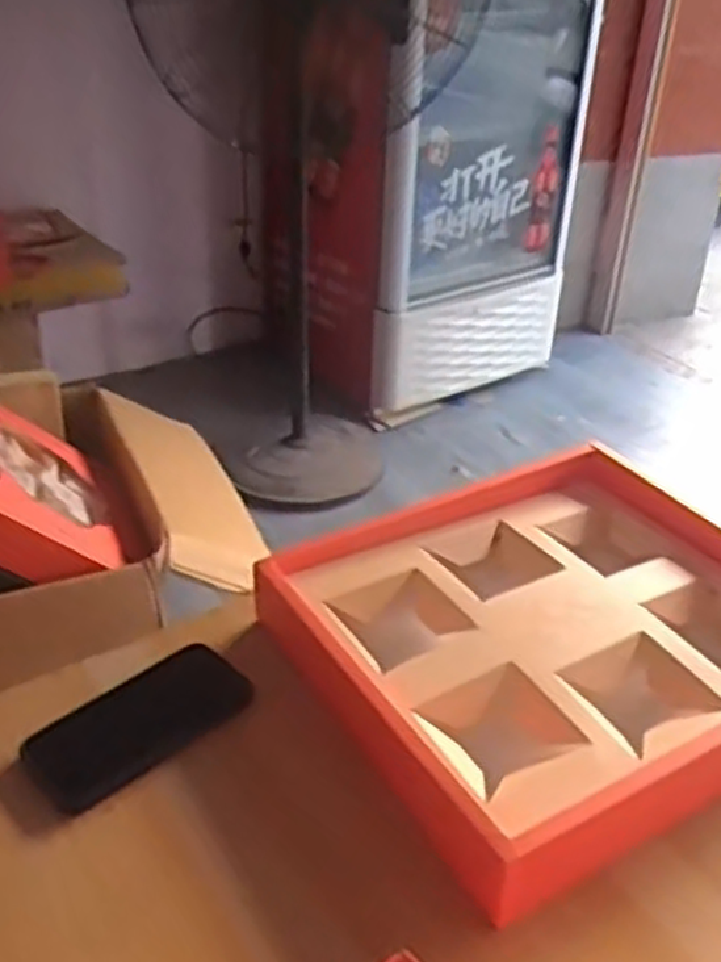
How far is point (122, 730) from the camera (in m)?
0.69
